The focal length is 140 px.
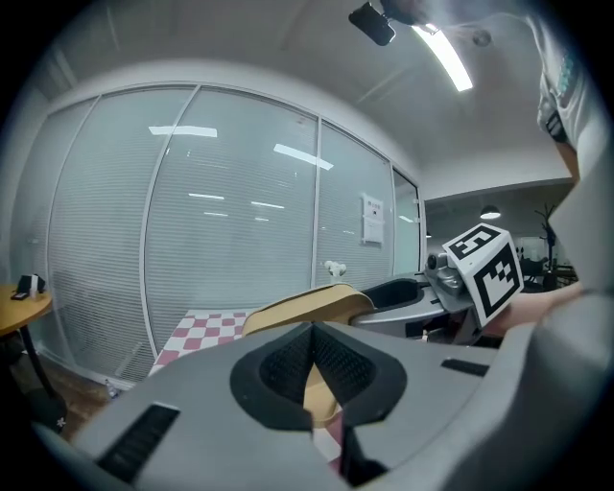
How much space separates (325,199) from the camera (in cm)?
110.8

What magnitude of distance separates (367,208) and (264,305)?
1.24m

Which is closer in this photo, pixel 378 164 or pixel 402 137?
pixel 378 164

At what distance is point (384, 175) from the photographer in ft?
4.95

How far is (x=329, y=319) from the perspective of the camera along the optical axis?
136mm

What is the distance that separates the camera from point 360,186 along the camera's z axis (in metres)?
1.30

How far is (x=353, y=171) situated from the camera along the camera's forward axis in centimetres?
126.4

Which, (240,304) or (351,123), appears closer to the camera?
(240,304)

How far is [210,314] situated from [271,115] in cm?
145.1

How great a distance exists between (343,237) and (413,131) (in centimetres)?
236.5

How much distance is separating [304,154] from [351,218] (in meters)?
0.66

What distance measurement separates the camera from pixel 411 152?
6.345 feet

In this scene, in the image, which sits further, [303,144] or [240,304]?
[303,144]

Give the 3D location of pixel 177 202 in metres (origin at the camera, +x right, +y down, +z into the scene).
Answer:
(-0.754, -0.257, 0.642)

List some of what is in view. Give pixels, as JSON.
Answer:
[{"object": "container", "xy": [308, 304]}]

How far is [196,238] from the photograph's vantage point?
0.70m

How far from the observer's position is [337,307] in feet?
0.45

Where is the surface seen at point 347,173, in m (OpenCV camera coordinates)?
(0.352, -0.689, 1.231)
